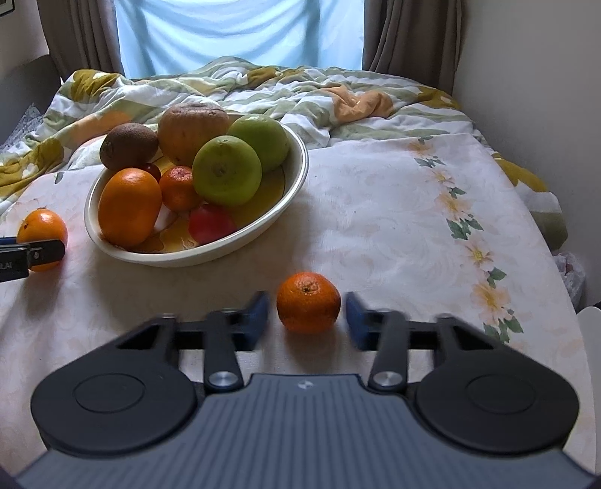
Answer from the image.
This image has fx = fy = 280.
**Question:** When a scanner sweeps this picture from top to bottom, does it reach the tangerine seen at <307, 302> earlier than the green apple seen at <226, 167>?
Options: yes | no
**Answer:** no

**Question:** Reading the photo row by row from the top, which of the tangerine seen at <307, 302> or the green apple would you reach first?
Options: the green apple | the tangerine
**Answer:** the green apple

